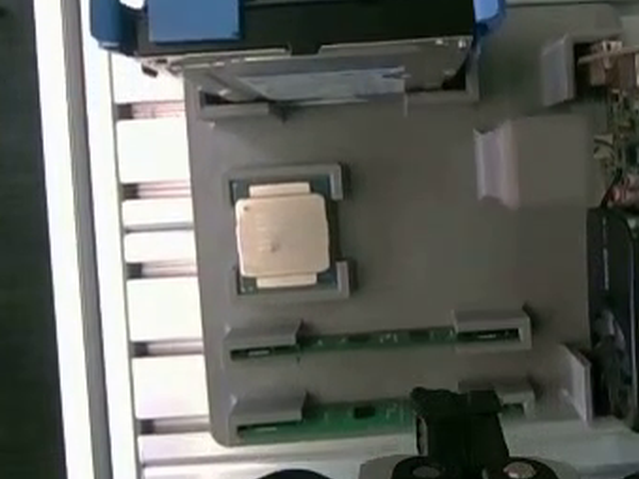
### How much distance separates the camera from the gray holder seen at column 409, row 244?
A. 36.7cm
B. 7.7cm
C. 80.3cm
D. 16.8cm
A

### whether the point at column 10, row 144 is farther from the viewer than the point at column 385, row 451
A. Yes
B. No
A

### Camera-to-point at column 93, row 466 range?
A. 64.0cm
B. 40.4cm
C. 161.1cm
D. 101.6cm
B

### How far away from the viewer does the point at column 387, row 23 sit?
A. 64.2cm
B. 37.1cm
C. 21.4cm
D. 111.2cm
C

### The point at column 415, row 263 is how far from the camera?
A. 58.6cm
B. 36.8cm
B

